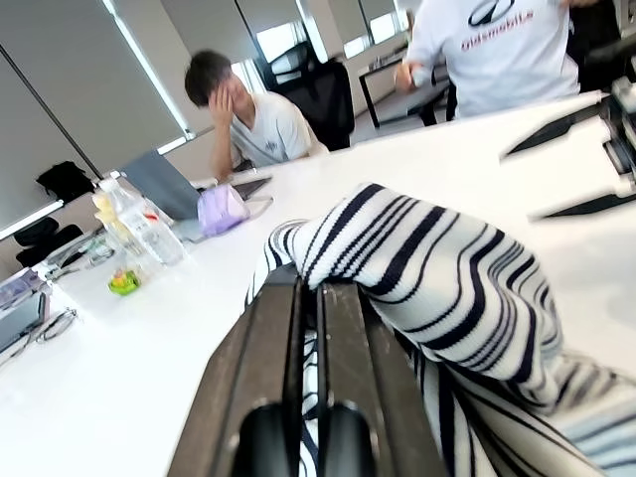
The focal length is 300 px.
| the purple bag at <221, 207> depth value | 719 mm |
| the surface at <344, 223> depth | 81 mm |
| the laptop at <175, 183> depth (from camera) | 831 mm |
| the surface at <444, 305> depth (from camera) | 86 mm |
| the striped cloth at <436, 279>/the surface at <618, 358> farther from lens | the surface at <618, 358> |
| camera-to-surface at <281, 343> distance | 61 mm |
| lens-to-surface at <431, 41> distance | 1023 mm |
